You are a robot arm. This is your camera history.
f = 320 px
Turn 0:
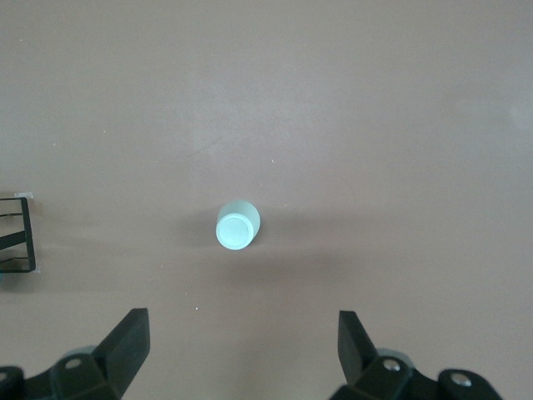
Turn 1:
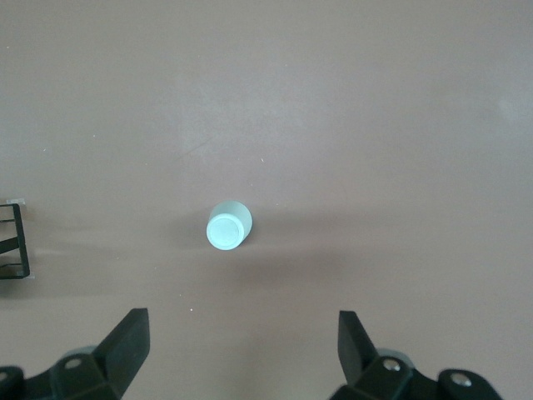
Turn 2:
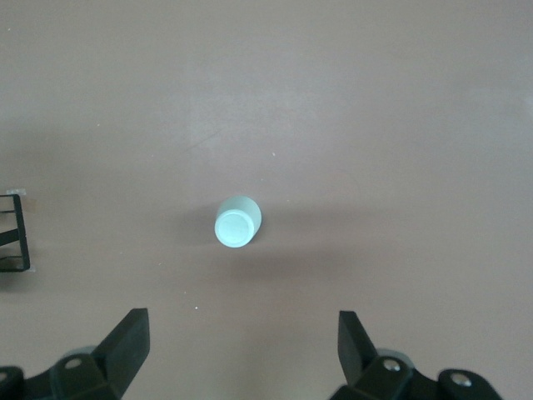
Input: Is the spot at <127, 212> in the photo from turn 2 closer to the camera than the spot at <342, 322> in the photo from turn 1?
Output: No.
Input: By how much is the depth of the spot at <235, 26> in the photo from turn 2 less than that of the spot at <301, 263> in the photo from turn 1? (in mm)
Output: 78 millimeters.
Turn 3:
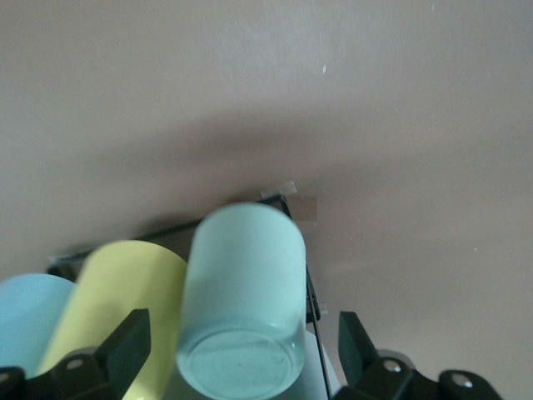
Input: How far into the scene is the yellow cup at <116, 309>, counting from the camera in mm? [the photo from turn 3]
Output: 174 millimeters.
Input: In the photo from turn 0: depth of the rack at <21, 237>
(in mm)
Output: 541 millimeters.
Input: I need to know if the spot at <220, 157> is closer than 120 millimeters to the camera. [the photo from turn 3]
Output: No.
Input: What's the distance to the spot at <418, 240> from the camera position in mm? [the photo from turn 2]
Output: 547 millimeters.
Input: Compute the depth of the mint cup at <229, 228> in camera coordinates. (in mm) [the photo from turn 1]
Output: 483 millimeters.
